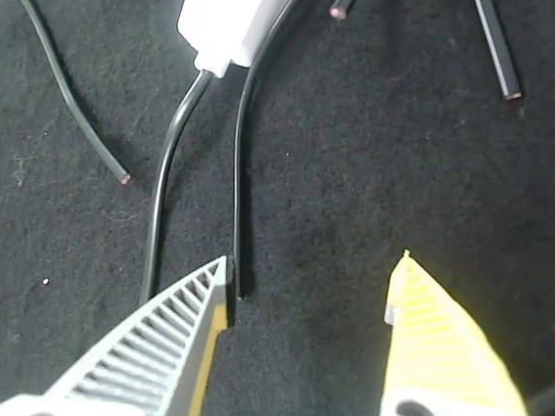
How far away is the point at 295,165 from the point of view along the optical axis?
0.492ft

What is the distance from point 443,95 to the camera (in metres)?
0.139

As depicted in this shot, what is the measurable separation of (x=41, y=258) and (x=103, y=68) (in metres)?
0.083

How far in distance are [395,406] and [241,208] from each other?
9.1cm

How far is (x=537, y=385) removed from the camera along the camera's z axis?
0.121 metres

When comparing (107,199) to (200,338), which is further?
(107,199)

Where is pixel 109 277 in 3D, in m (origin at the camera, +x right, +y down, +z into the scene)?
(-0.064, 0.026, 0.167)

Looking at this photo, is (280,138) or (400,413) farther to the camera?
(280,138)

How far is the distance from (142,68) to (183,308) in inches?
4.39

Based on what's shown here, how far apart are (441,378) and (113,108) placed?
152 mm

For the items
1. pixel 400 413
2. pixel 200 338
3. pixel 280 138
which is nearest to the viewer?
pixel 400 413

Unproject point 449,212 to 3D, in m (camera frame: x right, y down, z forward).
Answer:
(0.050, 0.001, 0.134)

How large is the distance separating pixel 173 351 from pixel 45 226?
0.385ft

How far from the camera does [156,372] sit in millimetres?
86

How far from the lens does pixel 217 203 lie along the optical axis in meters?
0.157

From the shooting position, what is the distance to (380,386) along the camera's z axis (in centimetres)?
13.3

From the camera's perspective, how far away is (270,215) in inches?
5.91

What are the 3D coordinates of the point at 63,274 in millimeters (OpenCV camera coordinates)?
(-85, 26, 174)

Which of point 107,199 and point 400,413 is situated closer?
point 400,413

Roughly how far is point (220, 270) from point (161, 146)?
0.232ft

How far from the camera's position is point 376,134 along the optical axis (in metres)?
0.143

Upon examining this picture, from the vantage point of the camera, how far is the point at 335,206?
0.144m

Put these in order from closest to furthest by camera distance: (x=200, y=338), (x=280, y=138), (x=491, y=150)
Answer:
(x=200, y=338) < (x=491, y=150) < (x=280, y=138)
